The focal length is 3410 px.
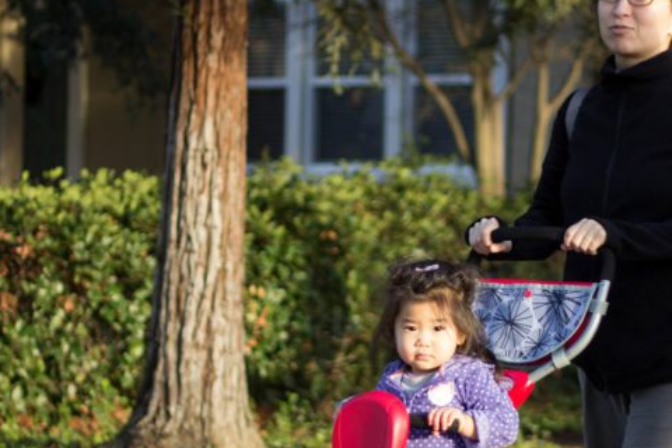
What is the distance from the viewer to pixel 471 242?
8.88 metres

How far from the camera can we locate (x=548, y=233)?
8.47 m

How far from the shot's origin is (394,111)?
3579 cm

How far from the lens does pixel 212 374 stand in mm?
16174

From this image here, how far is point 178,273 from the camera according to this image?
16027 millimetres

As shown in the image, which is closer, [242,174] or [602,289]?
[602,289]

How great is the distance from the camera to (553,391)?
78.4ft

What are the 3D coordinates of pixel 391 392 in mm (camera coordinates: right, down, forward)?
(133, 405, 8172)

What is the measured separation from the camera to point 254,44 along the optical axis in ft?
126

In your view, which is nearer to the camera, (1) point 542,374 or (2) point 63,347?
(1) point 542,374

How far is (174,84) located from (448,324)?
8128 mm

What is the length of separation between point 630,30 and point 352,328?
11.8 m

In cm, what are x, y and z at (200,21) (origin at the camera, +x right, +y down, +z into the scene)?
(-63, -94, 1588)

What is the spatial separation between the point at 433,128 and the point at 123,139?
16.8 feet

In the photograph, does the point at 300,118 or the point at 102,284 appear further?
the point at 300,118

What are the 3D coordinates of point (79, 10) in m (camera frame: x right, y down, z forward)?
(-1.98, -1.64, 26.38)

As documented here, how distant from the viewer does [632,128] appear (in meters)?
8.83

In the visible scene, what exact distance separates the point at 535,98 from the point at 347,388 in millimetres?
12928

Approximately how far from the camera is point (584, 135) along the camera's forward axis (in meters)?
9.06

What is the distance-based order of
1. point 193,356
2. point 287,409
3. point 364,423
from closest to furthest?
point 364,423, point 193,356, point 287,409

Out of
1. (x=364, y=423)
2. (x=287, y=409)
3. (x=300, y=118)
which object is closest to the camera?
(x=364, y=423)

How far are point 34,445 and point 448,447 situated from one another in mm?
8875

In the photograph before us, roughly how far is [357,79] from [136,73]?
7978 millimetres
